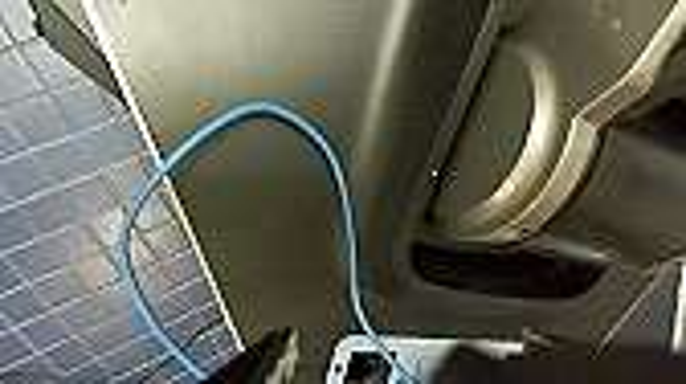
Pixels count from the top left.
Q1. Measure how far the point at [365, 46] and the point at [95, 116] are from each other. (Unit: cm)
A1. 39.3 cm.

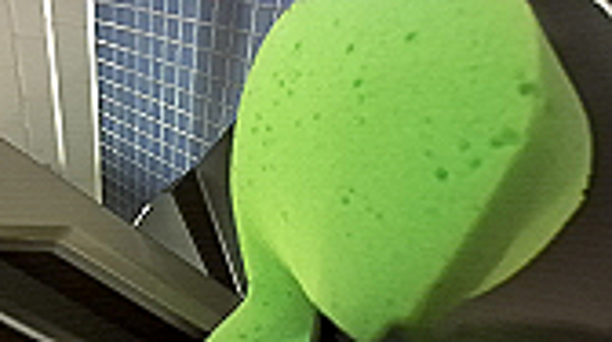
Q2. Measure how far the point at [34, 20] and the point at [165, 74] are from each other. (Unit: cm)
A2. 38.0 cm.

